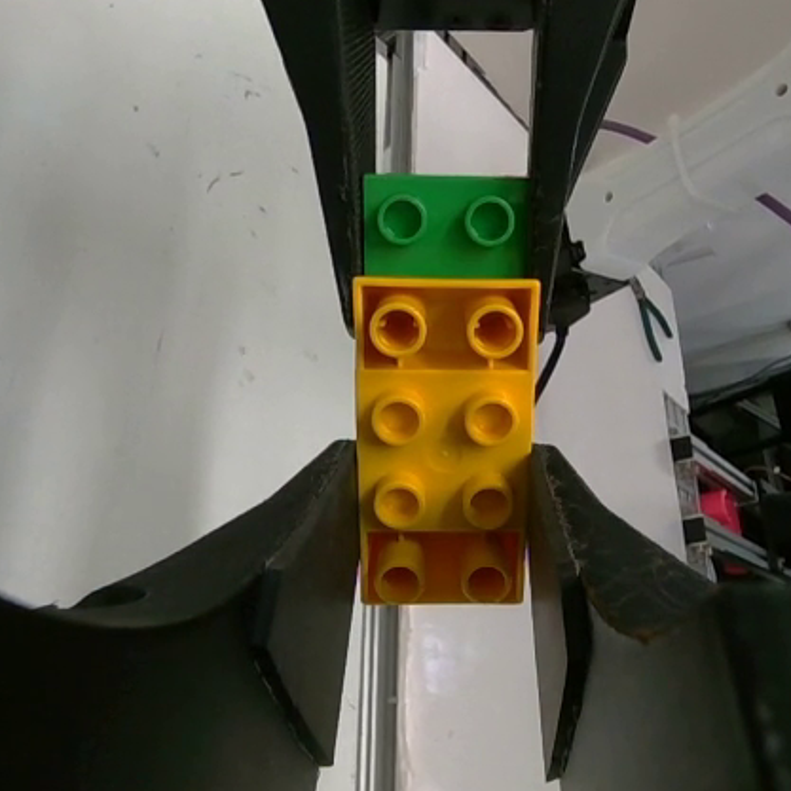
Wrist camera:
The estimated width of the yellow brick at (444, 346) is 31 millimeters.
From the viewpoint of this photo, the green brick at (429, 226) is 139 millimeters away.
